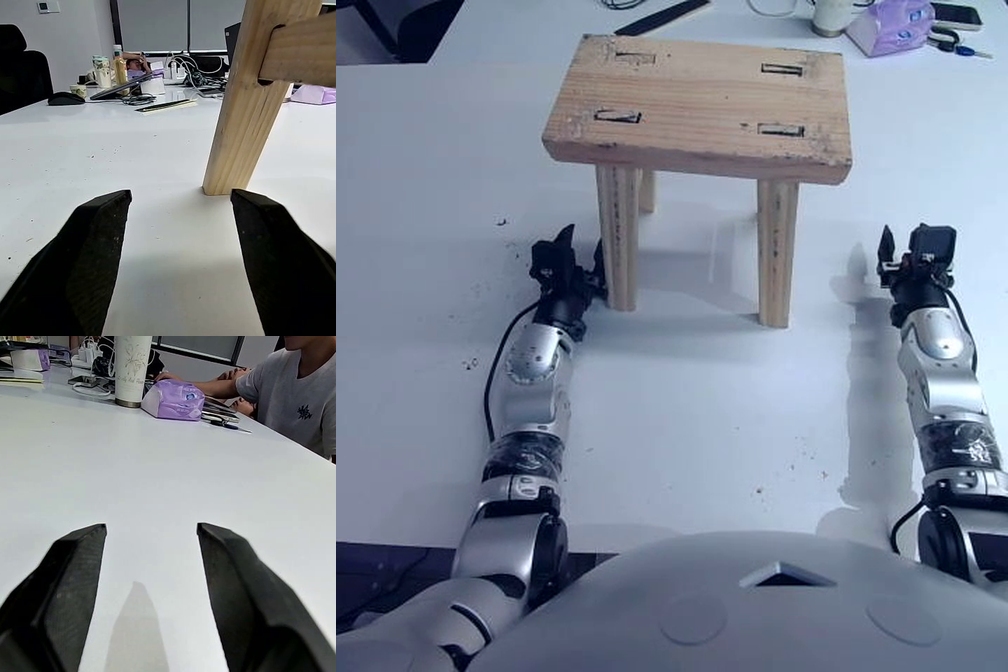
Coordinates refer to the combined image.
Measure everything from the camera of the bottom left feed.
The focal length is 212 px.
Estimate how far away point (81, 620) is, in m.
0.073
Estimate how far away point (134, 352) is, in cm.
43.3
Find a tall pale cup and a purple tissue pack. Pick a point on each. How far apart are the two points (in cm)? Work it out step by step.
Tall pale cup: pixel (132, 370), depth: about 45.3 cm
Purple tissue pack: pixel (174, 400), depth: about 44.6 cm
Difference in the image plane: about 11.0 cm
Depth difference = 45.3 - 44.6 = 0.7 cm
Total distance = sqrt(difference in the image plane^2 + depth difference^2) = sqrt(11.0^2 + 0.7^2) = 11.0 cm
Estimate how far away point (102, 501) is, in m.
0.183
